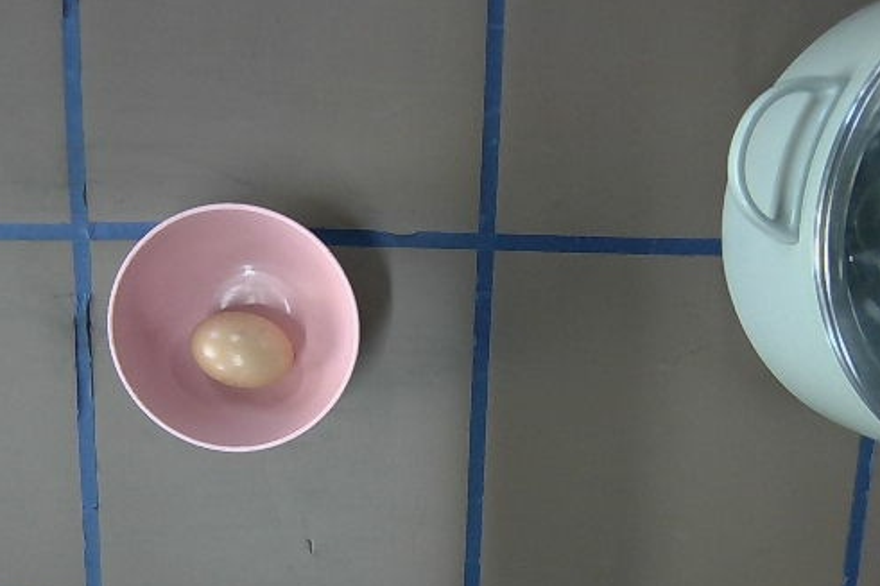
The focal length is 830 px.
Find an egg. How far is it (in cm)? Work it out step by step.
Pixel: (242, 350)
Edges: (190, 350), (293, 350)
Size in pixels = 293 - 190 = 103 px
True size ≈ 5.7 cm
Distance = focal length * true size / size in pixels = 830 * 5.7 / 103 = 45.9 cm
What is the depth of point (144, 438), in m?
0.51
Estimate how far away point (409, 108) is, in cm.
47.6
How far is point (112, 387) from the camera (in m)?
0.51
